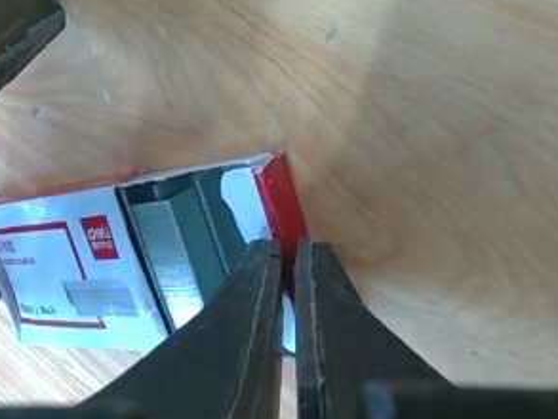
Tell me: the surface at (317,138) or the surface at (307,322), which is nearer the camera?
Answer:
the surface at (307,322)
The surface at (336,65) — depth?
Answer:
roughly 0.136 metres
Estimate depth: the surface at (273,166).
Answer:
roughly 0.148 metres
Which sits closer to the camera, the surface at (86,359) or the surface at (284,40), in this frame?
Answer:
the surface at (284,40)
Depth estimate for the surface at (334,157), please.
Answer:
roughly 0.144 metres
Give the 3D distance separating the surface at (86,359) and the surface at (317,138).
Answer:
roughly 0.112 metres
